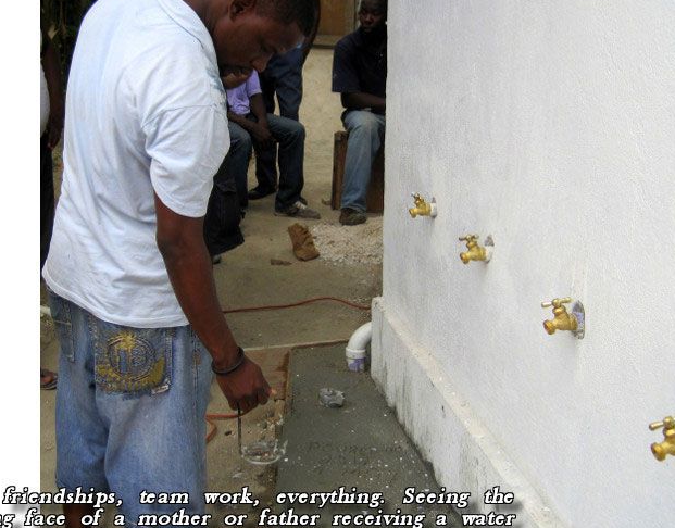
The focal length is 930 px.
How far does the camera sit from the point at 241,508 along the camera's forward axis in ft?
11.7

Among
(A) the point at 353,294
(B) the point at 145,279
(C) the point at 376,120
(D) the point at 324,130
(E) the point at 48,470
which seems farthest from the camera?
(D) the point at 324,130

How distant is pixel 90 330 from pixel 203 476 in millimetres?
513

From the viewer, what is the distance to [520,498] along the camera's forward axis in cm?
271

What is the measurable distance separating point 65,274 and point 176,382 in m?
0.41

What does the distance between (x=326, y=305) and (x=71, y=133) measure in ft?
11.5

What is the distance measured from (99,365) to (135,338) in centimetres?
12

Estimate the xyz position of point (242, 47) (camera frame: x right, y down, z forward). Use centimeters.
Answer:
(-24, -55, 238)

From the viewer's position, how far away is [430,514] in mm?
3379

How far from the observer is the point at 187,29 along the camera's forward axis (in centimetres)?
224

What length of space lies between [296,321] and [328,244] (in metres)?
1.47

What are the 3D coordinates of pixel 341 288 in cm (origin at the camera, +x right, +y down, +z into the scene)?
(3, 16, 609)

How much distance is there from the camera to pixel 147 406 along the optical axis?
2.42m

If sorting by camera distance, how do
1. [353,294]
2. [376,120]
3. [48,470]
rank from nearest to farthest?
[48,470] < [353,294] < [376,120]

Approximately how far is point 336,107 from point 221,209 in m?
7.99

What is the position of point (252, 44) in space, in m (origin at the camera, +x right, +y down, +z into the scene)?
(-0.21, -0.56, 2.38)

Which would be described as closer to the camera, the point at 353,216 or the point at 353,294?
the point at 353,294

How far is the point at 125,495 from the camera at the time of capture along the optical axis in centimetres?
246

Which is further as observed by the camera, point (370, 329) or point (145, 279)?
point (370, 329)

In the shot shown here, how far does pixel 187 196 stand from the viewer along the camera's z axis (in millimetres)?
2171

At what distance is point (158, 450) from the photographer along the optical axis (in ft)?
7.95

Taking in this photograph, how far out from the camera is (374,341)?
449 cm
